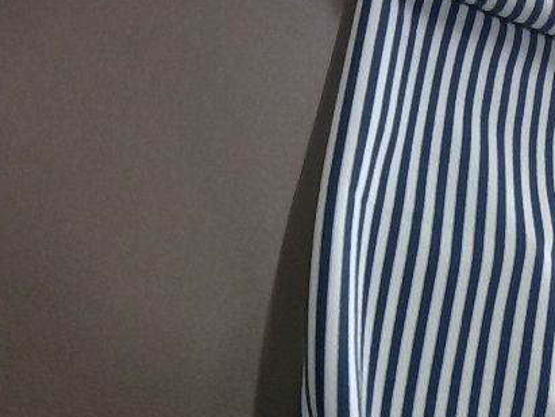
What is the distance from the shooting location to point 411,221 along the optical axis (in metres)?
0.184

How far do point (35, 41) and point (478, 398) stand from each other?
0.517 ft

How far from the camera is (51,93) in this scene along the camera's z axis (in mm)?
170

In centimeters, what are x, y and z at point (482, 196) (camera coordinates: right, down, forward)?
(6.3, -0.4, 18.9)

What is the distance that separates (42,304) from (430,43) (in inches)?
5.40

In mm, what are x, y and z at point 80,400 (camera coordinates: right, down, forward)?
(-48, 47, 156)

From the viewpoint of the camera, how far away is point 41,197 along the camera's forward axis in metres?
0.164

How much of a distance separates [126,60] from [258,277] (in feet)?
0.230

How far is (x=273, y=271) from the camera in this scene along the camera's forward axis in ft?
0.572

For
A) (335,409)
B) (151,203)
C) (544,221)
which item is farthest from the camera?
(544,221)

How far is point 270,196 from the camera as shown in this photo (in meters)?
0.179

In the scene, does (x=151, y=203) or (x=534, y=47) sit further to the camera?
(x=534, y=47)

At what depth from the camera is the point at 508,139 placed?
199mm

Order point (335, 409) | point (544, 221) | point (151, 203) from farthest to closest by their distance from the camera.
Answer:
point (544, 221), point (151, 203), point (335, 409)

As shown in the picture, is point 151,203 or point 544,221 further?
point 544,221

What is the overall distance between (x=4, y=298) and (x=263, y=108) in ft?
0.281

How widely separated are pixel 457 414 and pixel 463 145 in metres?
0.081

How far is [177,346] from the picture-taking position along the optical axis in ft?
0.538

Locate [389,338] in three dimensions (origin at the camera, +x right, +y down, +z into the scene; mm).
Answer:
(32, 37, 177)

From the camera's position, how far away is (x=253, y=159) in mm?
180

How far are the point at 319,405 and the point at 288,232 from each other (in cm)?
4.9

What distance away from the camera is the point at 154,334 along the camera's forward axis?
16.3cm
